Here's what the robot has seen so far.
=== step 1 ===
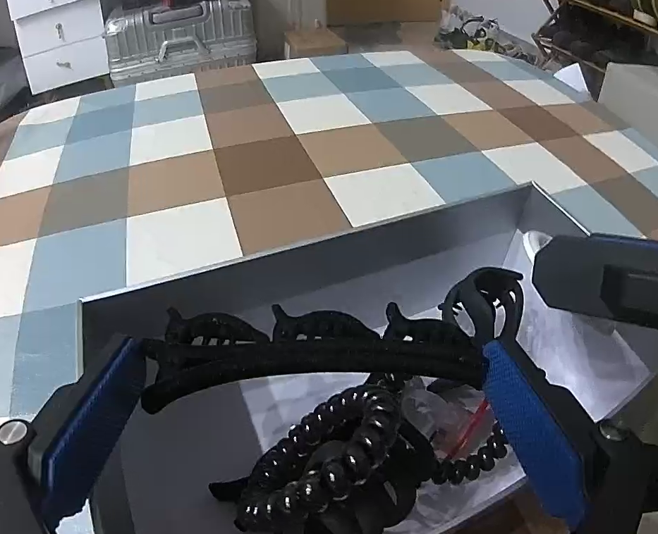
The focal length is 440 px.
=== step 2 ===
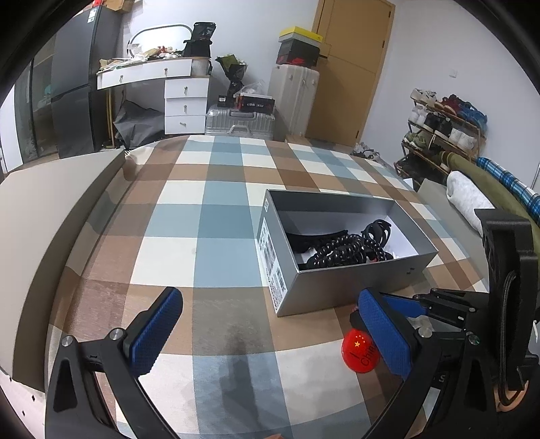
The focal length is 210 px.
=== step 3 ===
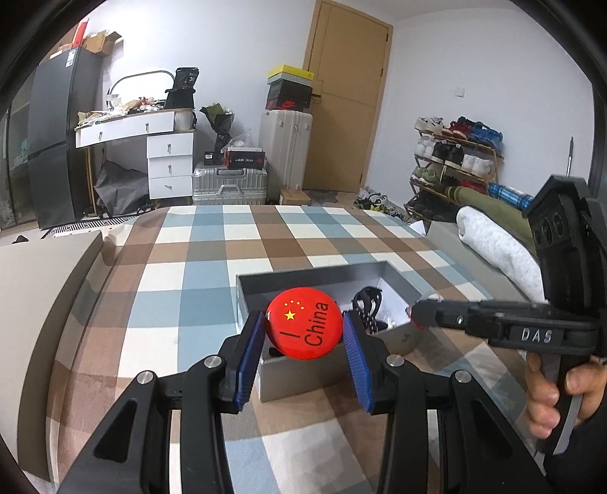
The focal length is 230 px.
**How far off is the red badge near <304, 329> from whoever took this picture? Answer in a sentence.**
The range from the camera to the red badge near <304, 329> is 118 millimeters.

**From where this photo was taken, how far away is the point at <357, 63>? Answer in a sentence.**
Looking through the camera, the point at <357, 63> is about 1685 millimeters away.

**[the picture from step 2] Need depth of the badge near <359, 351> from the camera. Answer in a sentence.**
The badge near <359, 351> sits 136 millimeters from the camera.

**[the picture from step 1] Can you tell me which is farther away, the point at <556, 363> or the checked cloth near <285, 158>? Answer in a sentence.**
Of the point at <556, 363> and the checked cloth near <285, 158>, the more remote from the camera is the checked cloth near <285, 158>.

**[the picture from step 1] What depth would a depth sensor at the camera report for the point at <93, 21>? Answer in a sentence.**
The point at <93, 21> lies at roughly 1178 millimeters from the camera.

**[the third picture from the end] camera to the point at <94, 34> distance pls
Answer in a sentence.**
The camera sees the point at <94, 34> at a depth of 1212 millimeters.

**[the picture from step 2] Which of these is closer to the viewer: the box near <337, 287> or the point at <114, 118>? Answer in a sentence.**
Comparing the box near <337, 287> and the point at <114, 118>, the smaller distance from the camera belongs to the box near <337, 287>.

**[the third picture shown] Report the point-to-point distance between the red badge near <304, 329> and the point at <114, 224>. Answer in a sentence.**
Measured in 3D, the distance from the red badge near <304, 329> to the point at <114, 224> is 1780 millimeters.

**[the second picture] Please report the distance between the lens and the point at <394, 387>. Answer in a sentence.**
The range from the camera to the point at <394, 387> is 122 millimeters.

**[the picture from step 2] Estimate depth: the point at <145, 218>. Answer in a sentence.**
The distance from the camera to the point at <145, 218> is 225 millimeters.

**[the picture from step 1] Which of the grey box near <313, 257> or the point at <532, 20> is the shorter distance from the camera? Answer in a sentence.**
The grey box near <313, 257> and the point at <532, 20> differ in depth, and the closer of them is the grey box near <313, 257>.

